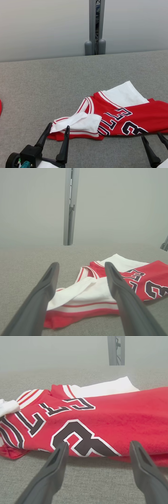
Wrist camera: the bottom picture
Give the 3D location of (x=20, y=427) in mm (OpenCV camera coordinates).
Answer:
(-72, 9, 179)

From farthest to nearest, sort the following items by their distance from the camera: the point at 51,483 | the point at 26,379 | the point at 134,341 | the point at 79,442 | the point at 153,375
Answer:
the point at 134,341 → the point at 26,379 → the point at 153,375 → the point at 79,442 → the point at 51,483

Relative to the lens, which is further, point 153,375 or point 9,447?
point 153,375

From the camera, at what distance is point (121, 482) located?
0.461 ft

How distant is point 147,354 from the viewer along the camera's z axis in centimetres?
62.0

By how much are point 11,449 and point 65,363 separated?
0.626m

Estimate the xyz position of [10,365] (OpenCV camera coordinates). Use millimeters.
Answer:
(-375, -277, 828)

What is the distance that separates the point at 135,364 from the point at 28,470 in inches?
25.04

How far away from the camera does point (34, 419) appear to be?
17.6cm

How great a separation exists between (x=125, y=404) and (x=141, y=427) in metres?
0.036

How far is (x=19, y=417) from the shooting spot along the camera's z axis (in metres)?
0.183

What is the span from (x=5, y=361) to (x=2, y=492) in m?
0.816

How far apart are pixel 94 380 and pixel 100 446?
0.212 m

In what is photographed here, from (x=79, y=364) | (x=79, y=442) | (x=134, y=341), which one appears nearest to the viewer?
(x=79, y=442)

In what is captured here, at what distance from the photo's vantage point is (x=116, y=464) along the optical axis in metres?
0.156

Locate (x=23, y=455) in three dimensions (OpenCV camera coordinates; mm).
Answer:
(-74, 44, 190)

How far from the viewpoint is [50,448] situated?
155 mm

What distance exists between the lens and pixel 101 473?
0.500 feet

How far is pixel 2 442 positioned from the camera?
0.184 meters

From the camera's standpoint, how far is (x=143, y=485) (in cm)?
7.4

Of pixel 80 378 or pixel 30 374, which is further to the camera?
pixel 30 374

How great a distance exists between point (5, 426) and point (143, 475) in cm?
16.7
